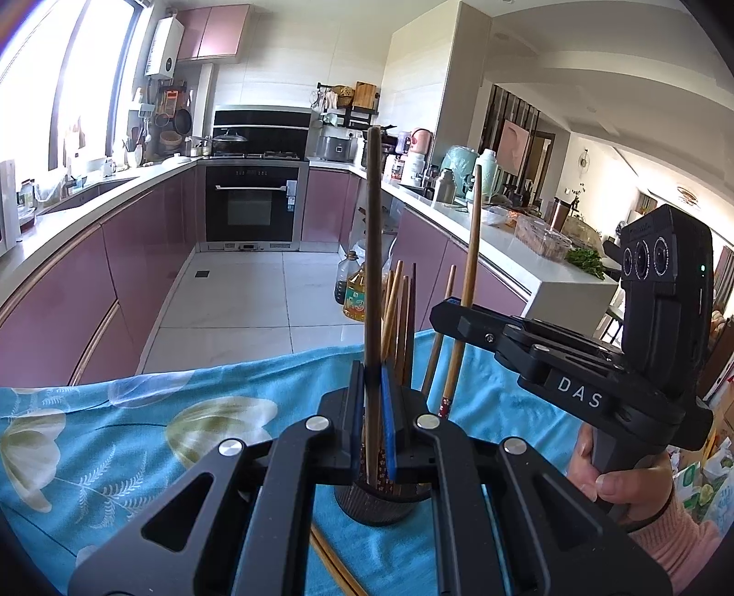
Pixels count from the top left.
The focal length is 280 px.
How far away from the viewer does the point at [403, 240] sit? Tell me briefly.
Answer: Around 1.34m.
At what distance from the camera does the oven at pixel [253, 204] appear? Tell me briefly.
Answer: I'd estimate 2.06m.
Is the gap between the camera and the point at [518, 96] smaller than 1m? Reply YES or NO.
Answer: NO
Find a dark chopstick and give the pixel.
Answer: [374, 239]
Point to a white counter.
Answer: [546, 262]
